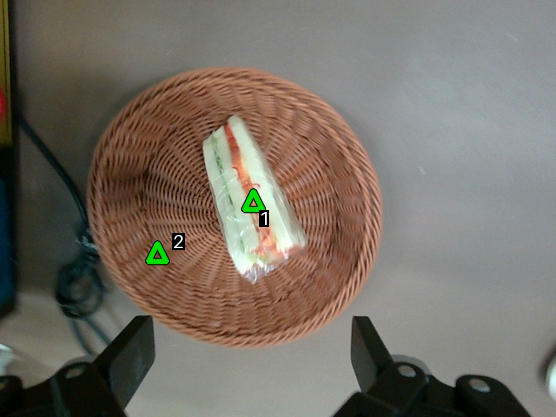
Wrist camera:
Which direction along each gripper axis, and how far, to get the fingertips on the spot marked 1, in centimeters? left: 0.9, then up: 4.4, then forward: 12.0
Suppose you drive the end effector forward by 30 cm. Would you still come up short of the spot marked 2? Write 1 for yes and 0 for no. 0
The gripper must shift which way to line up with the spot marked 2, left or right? left
